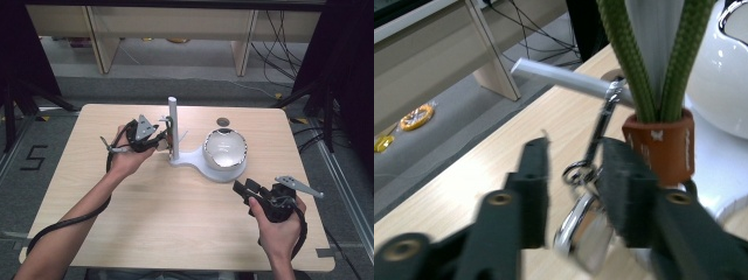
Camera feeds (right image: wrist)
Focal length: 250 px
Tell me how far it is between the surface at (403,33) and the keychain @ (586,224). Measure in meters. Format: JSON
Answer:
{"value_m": 1.396}
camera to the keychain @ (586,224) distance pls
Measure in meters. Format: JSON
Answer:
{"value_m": 0.135}
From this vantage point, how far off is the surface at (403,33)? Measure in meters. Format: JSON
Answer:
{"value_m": 1.170}
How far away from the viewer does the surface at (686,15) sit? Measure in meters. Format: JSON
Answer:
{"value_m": 0.067}
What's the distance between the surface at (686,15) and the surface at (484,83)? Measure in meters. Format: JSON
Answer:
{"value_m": 2.048}
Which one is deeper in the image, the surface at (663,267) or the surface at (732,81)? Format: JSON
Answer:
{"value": "surface at (732,81)"}
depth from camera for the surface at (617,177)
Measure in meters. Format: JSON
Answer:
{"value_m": 0.082}
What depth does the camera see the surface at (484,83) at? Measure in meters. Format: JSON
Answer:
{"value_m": 1.970}
